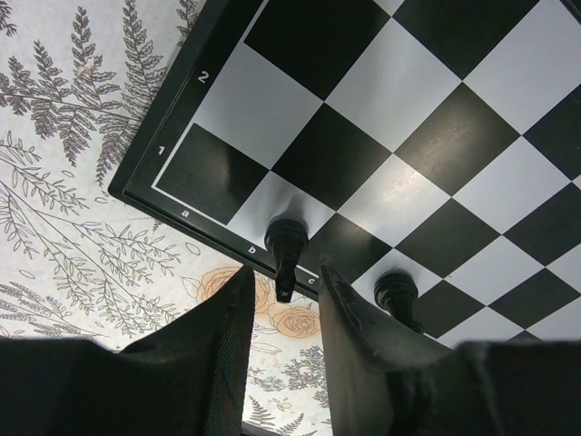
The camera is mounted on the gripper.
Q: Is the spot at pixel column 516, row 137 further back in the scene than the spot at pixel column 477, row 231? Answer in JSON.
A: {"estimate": false}
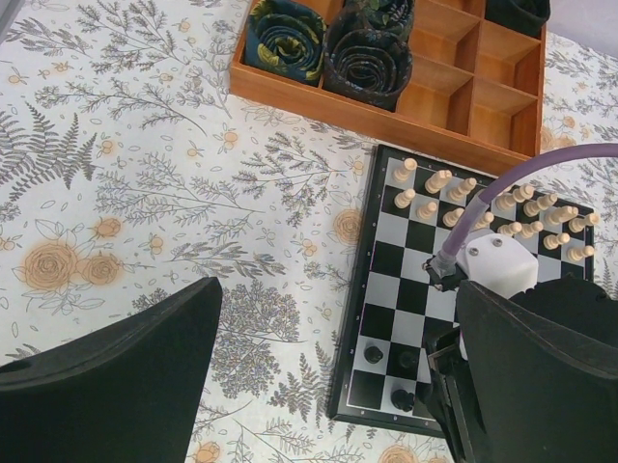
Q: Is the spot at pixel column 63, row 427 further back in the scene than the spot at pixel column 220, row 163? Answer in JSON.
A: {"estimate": false}
